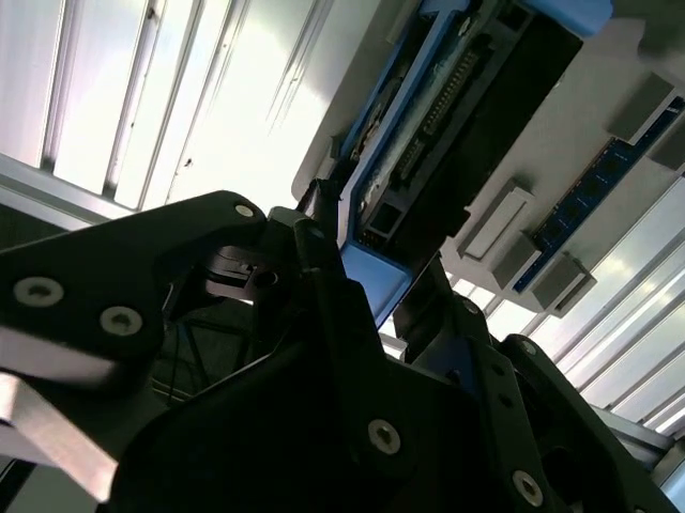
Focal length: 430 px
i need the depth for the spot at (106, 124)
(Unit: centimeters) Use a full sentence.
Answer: From where the picture was taken, the spot at (106, 124) is about 25.7 cm away.
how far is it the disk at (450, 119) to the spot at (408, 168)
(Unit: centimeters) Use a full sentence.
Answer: The actual distance between the disk at (450, 119) and the spot at (408, 168) is close to 1.5 cm.
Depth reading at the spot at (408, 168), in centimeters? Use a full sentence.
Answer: The z-distance from the camera to the spot at (408, 168) is 10.8 cm.
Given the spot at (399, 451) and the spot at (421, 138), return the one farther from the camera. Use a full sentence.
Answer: Between the spot at (399, 451) and the spot at (421, 138), the greater distance from the camera belongs to the spot at (421, 138).
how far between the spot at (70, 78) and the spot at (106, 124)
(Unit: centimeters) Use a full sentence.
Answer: The actual distance between the spot at (70, 78) and the spot at (106, 124) is close to 3.0 cm.
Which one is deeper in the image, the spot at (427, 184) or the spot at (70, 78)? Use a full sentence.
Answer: Of the spot at (70, 78) and the spot at (427, 184), the camera is farther from the spot at (70, 78).
